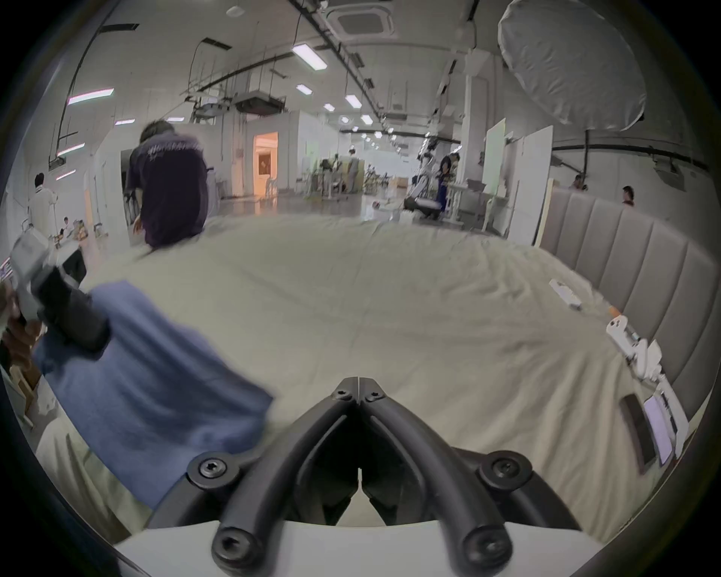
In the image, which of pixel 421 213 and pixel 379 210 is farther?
pixel 379 210

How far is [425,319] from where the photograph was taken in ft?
0.985

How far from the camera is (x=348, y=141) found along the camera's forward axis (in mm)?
5730

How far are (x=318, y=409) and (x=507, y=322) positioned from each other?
34.6 centimetres

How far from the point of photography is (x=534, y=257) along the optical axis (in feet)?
2.004

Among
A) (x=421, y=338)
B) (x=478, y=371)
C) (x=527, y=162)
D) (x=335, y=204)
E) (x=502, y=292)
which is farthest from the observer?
(x=335, y=204)

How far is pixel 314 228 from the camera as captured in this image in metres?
0.673

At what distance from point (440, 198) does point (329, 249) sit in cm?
383.2

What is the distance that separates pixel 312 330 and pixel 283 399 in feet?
0.335

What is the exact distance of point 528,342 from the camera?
25.7cm

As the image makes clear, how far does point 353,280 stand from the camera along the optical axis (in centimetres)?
38.3

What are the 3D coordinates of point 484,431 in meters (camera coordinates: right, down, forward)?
(0.120, 0.139, 0.154)

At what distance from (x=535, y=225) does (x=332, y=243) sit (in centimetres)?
295.1

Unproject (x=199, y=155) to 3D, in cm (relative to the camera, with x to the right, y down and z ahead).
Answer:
(-68.2, -56.6, 61.3)

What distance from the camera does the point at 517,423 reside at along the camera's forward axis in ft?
0.507

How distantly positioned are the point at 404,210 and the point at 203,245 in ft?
11.791

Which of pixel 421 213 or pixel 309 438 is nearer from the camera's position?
pixel 309 438

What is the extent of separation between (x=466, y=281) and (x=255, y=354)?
0.402m

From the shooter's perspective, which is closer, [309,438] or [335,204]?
[309,438]

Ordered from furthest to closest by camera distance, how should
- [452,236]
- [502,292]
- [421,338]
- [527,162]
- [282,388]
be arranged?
[527,162] > [452,236] > [502,292] > [421,338] > [282,388]

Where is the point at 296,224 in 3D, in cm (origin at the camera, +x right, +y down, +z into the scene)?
(-22.9, -23.0, 71.7)

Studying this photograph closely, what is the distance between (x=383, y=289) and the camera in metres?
0.363

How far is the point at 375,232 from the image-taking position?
65.9cm
